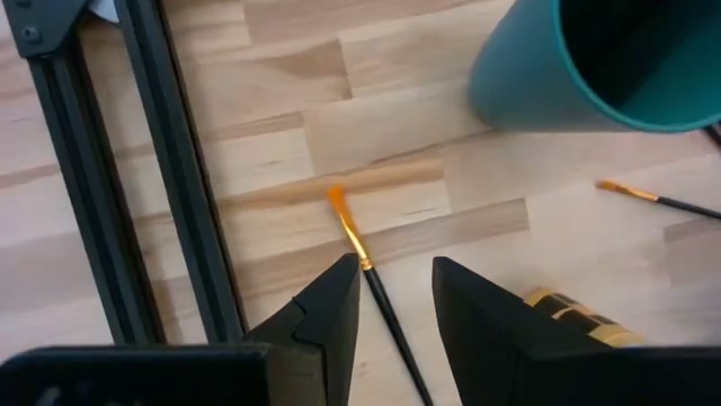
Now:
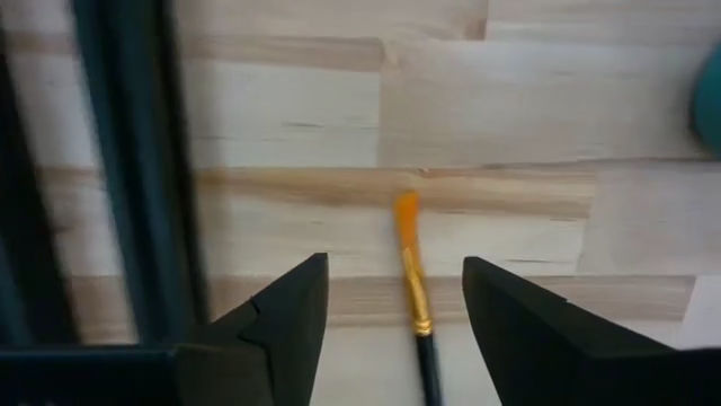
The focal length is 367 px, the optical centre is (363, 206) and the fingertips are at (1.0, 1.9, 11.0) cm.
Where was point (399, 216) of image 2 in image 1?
[333, 202]
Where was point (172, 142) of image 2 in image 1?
[204, 185]
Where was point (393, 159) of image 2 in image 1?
[323, 169]
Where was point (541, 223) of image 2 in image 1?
[418, 187]
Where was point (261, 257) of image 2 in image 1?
[263, 245]
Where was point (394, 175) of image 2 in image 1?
[326, 178]
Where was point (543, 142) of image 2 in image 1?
[401, 142]
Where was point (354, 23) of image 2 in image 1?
[284, 106]
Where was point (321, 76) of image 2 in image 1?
[274, 135]
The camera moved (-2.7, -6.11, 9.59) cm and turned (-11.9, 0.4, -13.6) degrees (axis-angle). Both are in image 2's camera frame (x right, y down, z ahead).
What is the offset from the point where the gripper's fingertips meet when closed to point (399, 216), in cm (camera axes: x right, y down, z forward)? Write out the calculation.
In image 1: (333, 202)
Lens distortion: small
With the camera's turn undone = (333, 202) rotated by (11.9, -0.4, 13.6) degrees = (341, 118)
Parallax in y = 118 - 216 = -98 px
Pixels from centre = 118 - 206 = -88 px
Depth = (focal length * move down - pixels from centre * move ahead) / parallax = (367 * (-6.11) - (-88) * 9.59) / (-98) = (-2242.37 - (-843.92)) / (-98) = -1398.45 / (-98) = 14.3 cm
Right of the camera = (x - centre x) * depth / focal length = (399 - 363) * 14.3 / 367 = 1.4 cm
Down from the camera = (y - centre y) * depth / focal length = (216 - 206) * 14.3 / 367 = 0.4 cm
Offset = (right, down, depth) - fingertips = (1.4, 0.4, 14.3) - (1.0, 1.9, 11.0) = (0.4, -1.5, 3.3) cm
Between the fingers? no
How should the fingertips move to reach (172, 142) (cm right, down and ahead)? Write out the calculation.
In image 1: (204, 185)
Lens distortion: small
With the camera's turn undone = (204, 185) rotated by (11.9, -0.4, 13.6) degrees = (213, 67)
Parallax in y = 67 - 142 = -75 px
Pixels from centre = 67 - 206 = -139 px
Depth = (focal length * move down - pixels from centre * move ahead) / parallax = (367 * (-6.11) - (-139) * 9.59) / (-75) = (-2242.37 - (-1333.01)) / (-75) = -909.36 / (-75) = 12.1 cm
Right of the camera = (x - centre x) * depth / focal length = (172 - 363) * 12.1 / 367 = -6.3 cm
Down from the camera = (y - centre y) * depth / focal length = (142 - 206) * 12.1 / 367 = -2.1 cm
Offset = (right, down, depth) - fingertips = (-6.3, -2.1, 12.1) - (1.0, 1.9, 11.0) = (-7.3, -4.0, 1.1) cm
Between the fingers? no
